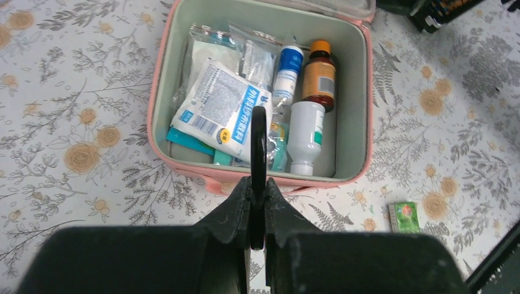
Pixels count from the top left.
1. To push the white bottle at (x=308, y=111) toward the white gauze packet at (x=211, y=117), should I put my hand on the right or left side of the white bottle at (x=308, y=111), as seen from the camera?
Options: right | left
right
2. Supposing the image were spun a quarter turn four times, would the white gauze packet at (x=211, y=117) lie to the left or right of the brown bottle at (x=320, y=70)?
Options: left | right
left
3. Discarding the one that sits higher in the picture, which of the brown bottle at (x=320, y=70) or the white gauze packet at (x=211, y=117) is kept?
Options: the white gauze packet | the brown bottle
the white gauze packet
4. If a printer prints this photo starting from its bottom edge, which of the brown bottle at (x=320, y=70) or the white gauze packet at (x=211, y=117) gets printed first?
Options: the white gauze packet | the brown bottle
the white gauze packet
